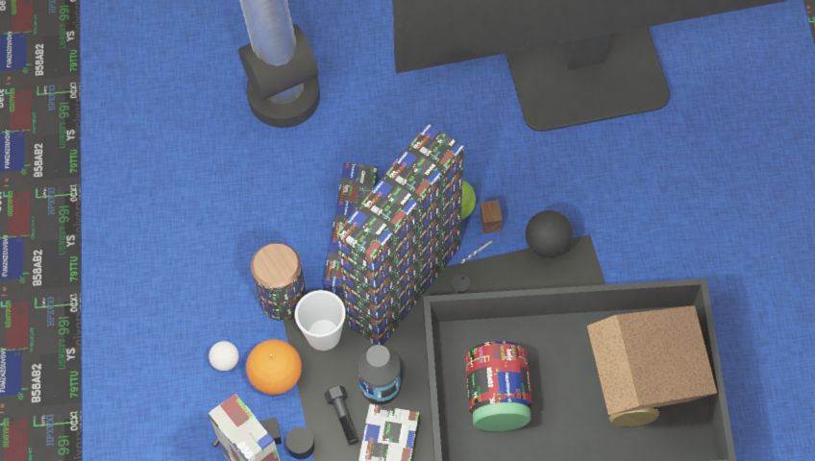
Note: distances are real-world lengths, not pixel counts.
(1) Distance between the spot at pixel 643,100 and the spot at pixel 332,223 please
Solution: They're about 0.49 m apart.
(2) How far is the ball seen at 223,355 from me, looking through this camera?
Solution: Depth: 2.06 m.
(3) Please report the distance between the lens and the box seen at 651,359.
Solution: I'd estimate 1.94 m.
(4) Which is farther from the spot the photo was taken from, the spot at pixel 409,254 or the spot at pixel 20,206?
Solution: The spot at pixel 20,206 is further away.
